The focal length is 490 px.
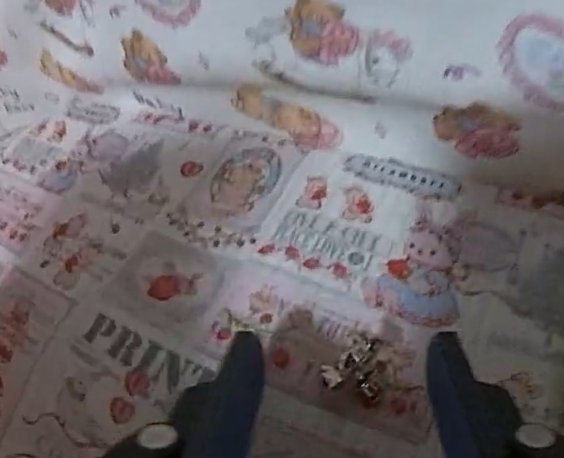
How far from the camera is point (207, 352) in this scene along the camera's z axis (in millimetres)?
142

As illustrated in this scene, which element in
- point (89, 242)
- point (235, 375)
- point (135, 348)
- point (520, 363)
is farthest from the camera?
point (89, 242)

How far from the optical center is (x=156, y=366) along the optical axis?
143 mm

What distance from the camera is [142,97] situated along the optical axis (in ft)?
0.722

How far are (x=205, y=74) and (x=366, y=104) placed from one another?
0.064 meters

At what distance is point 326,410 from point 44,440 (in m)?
0.092

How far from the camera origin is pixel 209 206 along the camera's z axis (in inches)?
7.16

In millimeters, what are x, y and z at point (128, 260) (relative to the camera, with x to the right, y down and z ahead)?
(-57, 11, 172)

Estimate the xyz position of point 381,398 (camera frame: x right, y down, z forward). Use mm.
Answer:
(26, 47, 126)

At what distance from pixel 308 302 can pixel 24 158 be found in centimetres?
18.4

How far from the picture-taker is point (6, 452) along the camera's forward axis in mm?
133

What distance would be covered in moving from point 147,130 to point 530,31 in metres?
0.174

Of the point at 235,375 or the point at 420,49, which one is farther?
the point at 420,49

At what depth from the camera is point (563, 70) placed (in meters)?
0.108

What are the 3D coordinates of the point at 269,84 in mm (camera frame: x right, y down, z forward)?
(-5, -52, 170)

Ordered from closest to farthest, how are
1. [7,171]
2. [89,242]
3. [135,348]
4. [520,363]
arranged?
[520,363]
[135,348]
[89,242]
[7,171]

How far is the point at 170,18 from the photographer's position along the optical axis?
0.162m

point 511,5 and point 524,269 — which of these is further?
point 524,269

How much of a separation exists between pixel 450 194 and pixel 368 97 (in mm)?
44

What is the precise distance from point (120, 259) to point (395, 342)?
4.03 inches

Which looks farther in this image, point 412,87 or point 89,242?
point 89,242

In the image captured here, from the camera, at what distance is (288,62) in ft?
0.499

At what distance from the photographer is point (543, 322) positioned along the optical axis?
0.421 ft
